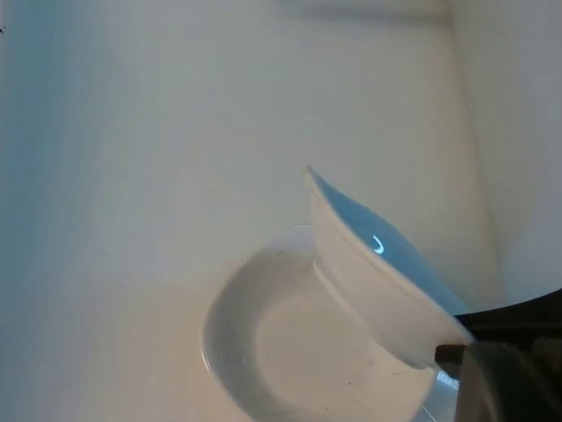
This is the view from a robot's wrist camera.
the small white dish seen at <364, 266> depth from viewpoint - 31.2 cm
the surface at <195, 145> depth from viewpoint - 49.1 cm
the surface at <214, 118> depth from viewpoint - 50.3 cm
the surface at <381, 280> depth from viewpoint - 30.7 cm
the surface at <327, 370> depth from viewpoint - 43.5 cm
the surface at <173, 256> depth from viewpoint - 45.2 cm
